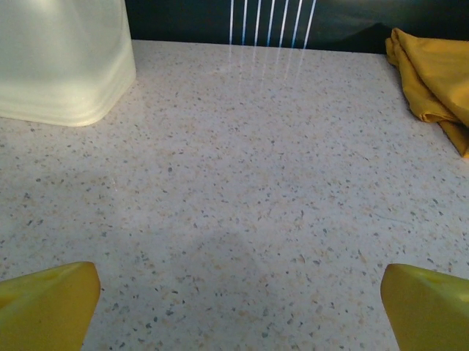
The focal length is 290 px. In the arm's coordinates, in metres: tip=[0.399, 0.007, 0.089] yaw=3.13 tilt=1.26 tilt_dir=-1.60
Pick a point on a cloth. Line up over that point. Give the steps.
Cloth: pixel (432, 65)
Going straight down, the gripper lands at: (227, 344)
Error right in the picture ≈ 0.232 m
Error up in the picture ≈ 0.291 m
Picture right, in the arm's axes = (cos(yaw), sin(yaw)) = (cos(3.13), sin(3.13)) = (-1.000, 0.012)
Picture up, in the arm's axes = (-sin(yaw), cos(yaw)) = (-0.012, -1.000)
Move = error right × picture right + error up × picture up = 0.232 × (-1.000, 0.012) + 0.291 × (-0.012, -1.000) = (-0.235, -0.288) m
Target = tip + move = (0.399, 0.007) + (-0.235, -0.288) = (0.164, -0.281) m
Length of the move = √((-0.235)² + (-0.288)²) = 0.372 m
Lined up before the move (within 0.02 m)? 0.372 ≥ 0.02, so no
